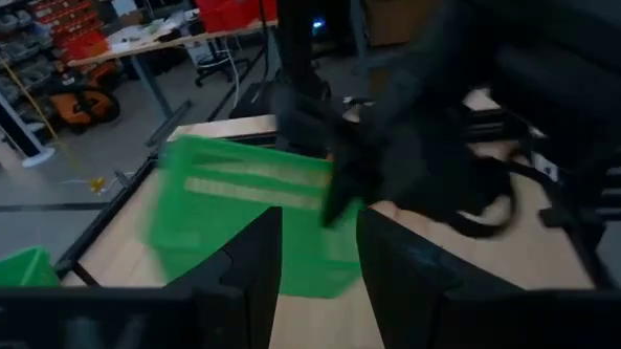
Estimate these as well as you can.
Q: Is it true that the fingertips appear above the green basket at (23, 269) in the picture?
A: Yes.
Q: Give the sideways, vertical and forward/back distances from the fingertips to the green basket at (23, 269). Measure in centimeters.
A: 24.2cm left, 12.5cm down and 14.2cm forward.
